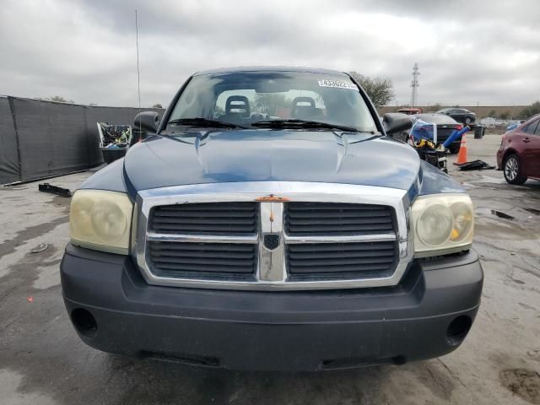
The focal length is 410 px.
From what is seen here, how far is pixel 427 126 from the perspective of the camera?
10039mm

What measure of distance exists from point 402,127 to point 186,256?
2.20 metres

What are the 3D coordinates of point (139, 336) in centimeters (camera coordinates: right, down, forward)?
(-56, 57, 178)

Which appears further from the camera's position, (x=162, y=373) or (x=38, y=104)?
(x=38, y=104)

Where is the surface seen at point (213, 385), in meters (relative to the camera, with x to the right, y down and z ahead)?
(-0.31, 1.02, 2.31)

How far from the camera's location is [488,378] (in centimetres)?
240

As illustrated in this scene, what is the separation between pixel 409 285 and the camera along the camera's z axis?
185cm

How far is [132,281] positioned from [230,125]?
55.3 inches

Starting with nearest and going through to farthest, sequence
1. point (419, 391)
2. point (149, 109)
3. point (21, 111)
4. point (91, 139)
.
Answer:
point (419, 391)
point (21, 111)
point (91, 139)
point (149, 109)

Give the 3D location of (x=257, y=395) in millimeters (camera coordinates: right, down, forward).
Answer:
(-66, 1035, 2227)

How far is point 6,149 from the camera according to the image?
32.8 ft

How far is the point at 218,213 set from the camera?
1806 mm

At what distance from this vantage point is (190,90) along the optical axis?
11.3 feet

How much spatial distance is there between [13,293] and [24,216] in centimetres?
350

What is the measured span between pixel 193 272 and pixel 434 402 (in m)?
1.46

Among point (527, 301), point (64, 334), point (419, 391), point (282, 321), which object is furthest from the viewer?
point (527, 301)

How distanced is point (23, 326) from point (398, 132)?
3.24 meters

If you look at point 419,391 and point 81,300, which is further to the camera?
point 419,391

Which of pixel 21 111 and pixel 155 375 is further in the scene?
pixel 21 111

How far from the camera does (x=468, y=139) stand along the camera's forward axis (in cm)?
2583

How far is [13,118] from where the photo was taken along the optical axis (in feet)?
33.2

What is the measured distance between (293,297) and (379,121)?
1833 mm

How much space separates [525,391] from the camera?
228cm
